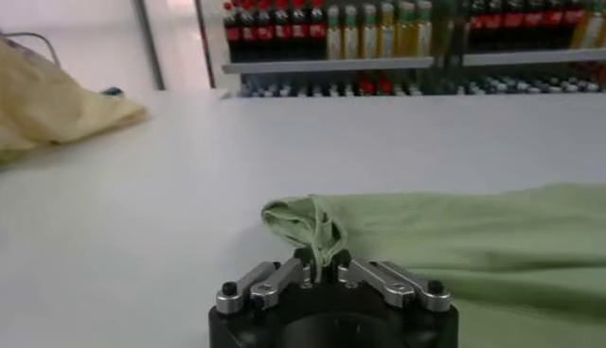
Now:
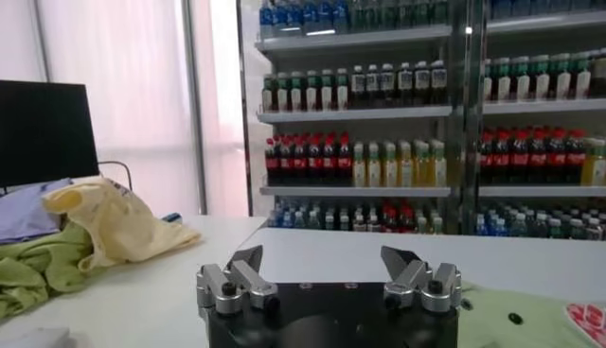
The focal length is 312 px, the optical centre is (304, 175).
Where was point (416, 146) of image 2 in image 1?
[399, 7]
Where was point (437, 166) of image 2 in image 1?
[422, 32]
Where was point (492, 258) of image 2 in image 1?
[490, 116]
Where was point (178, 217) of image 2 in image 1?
[119, 91]
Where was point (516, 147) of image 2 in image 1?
[511, 6]
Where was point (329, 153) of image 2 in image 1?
[300, 19]
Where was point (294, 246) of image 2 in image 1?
[262, 115]
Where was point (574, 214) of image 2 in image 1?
[553, 82]
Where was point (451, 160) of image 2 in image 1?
[437, 24]
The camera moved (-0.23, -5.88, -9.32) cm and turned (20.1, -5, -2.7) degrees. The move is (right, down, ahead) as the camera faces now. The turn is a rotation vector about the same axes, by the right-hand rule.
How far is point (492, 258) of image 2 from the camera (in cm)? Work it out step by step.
Match in image 1: (490, 116)
Lens distortion: small
Without the rotation = (490, 116) rotated by (-20.1, 5, 2.7) degrees = (529, 237)
Parallax in x = 529 - 492 = 37 px
Pixels from centre = 529 - 304 = 225 px
Depth = (focal length · move right - pixels from centre · move ahead) / parallax = (312 · (-0.23) - 225 · (-9.32)) / 37 = (-71.76 - (-2097)) / 37 = 2025.24 / 37 = 54.7 cm
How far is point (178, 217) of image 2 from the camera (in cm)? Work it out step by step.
Match in image 1: (119, 91)
Lens distortion: small
Without the rotation = (119, 91) rotated by (-20.1, 5, 2.7) degrees = (161, 196)
Parallax in y = 196 - 217 = -21 px
Pixels from centre = 196 - 175 = 21 px
Depth = (focal length · move down - pixels from centre · move ahead) / parallax = (312 · (-5.88) - 21 · (-9.32)) / (-21) = (-1834.56 - (-195.72)) / (-21) = -1638.84 / (-21) = 78.0 cm
